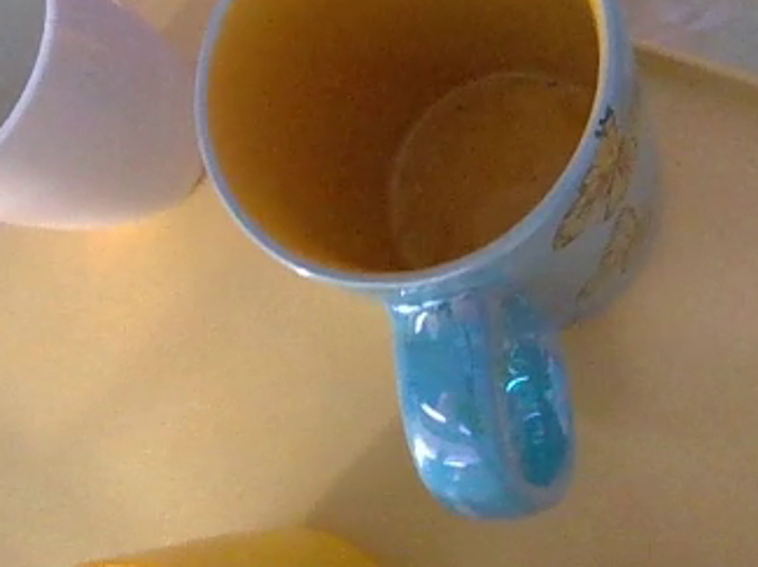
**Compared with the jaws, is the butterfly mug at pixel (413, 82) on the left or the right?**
right

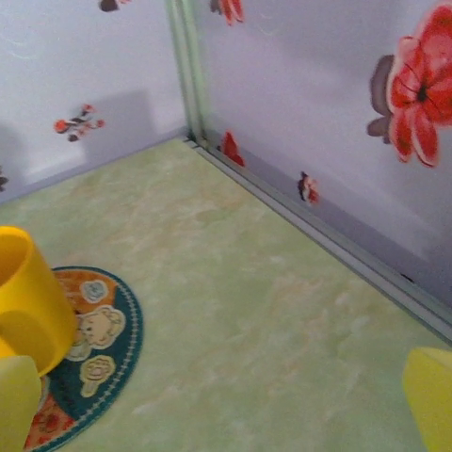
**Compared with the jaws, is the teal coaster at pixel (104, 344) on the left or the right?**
left

